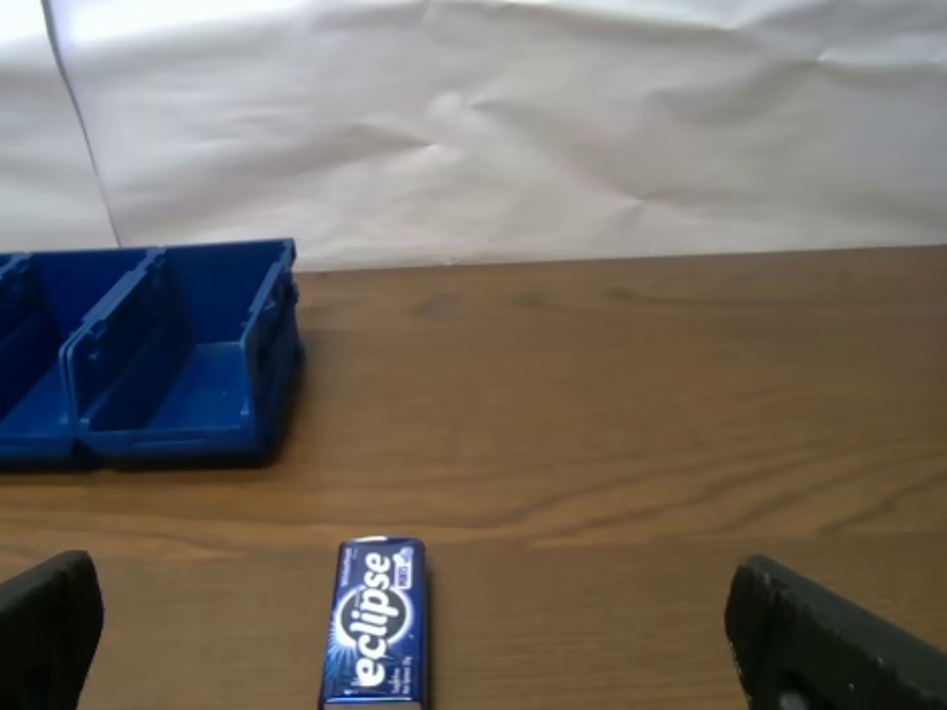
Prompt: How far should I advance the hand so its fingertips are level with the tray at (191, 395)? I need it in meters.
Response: 0.301

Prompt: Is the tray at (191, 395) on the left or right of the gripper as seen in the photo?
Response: left

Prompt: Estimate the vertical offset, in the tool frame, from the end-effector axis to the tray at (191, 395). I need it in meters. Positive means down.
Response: 0.162

